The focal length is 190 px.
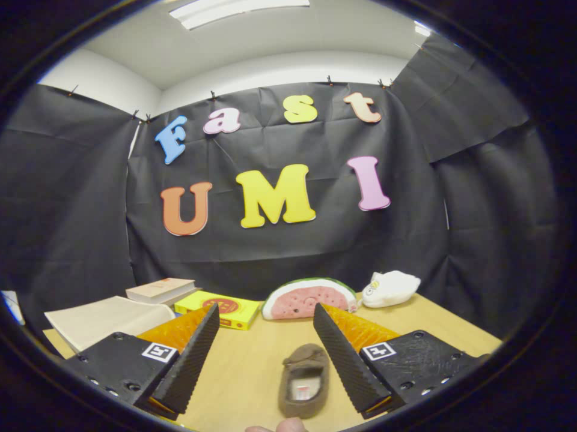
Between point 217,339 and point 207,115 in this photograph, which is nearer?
point 217,339

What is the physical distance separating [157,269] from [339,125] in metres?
1.379

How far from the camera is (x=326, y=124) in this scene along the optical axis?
93.5 cm

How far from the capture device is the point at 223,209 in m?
0.913

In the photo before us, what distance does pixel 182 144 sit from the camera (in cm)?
96.3

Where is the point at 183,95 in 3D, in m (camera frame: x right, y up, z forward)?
(-0.856, 1.199, 1.136)

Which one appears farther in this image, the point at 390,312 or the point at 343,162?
the point at 343,162

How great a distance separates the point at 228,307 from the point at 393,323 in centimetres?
51.2

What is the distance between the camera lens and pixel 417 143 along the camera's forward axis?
33.42 inches

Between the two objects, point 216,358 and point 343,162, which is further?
point 343,162

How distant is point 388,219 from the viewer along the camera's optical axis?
2.817 ft

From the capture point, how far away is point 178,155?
956 millimetres

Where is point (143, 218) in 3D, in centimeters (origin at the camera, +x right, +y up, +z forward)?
(-83.2, -1.0, 89.4)

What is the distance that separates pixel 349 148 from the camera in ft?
2.991

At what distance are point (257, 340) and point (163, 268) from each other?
774mm

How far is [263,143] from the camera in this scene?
93.8cm

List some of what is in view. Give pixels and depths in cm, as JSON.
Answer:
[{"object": "white plush toy", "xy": [390, 288], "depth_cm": 50.2}, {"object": "tan cover", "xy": [160, 290], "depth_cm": 55.1}, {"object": "green rind", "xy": [305, 298], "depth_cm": 53.6}]

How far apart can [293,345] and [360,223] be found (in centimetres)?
66.1
